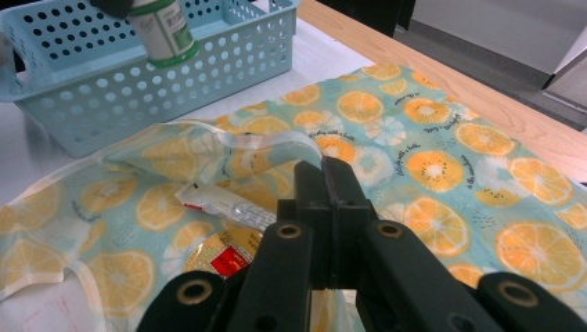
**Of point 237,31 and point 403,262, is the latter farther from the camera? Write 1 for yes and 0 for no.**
0

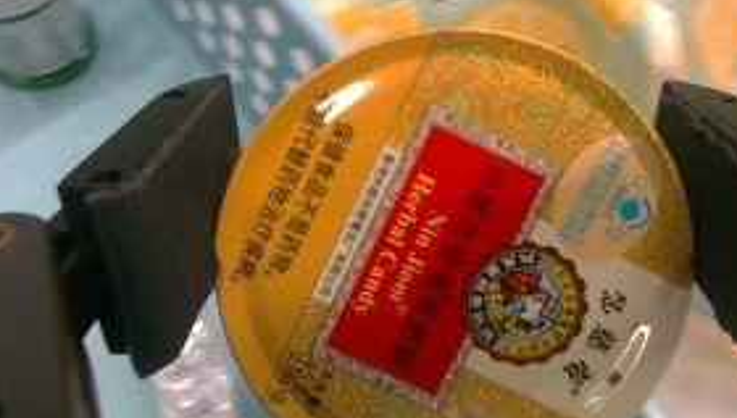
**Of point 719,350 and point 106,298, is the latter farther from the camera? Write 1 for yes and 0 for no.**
0

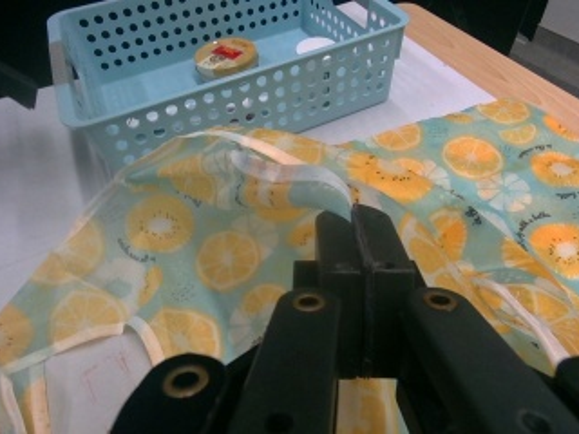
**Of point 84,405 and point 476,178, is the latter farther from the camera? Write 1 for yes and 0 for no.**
1

